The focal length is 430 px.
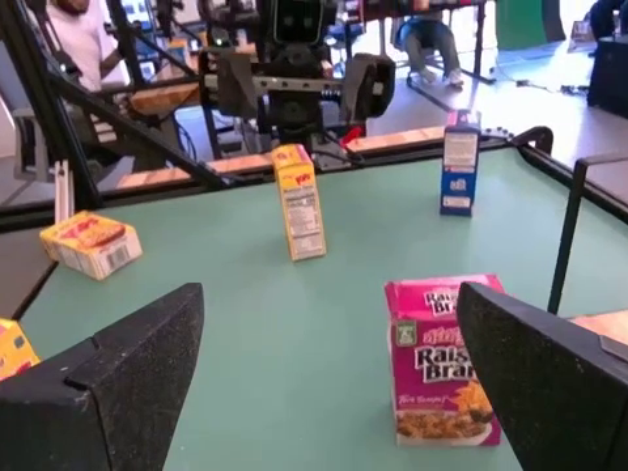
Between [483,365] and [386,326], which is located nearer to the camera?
[483,365]

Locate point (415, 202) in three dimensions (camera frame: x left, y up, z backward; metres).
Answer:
(-0.150, 0.050, -0.638)

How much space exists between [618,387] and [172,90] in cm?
185.8

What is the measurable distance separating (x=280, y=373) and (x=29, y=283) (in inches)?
16.52

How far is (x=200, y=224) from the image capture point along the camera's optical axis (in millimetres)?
655

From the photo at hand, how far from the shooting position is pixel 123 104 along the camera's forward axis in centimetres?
170.7

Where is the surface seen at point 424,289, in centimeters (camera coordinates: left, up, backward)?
(-6.9, -3.4, -27.0)

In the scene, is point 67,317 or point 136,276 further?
point 136,276

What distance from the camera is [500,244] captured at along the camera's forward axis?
522 millimetres

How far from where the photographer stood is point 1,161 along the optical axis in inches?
139.74

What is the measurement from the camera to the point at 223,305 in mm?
479

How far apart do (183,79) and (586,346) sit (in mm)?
1893

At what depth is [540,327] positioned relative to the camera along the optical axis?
79 millimetres

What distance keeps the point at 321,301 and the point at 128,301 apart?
0.234 metres

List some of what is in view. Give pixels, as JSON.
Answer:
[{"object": "person", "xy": [81, 38]}]

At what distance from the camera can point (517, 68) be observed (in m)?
4.120

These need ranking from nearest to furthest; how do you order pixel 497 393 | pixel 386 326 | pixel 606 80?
pixel 497 393 < pixel 386 326 < pixel 606 80

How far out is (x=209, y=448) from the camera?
1.092 ft
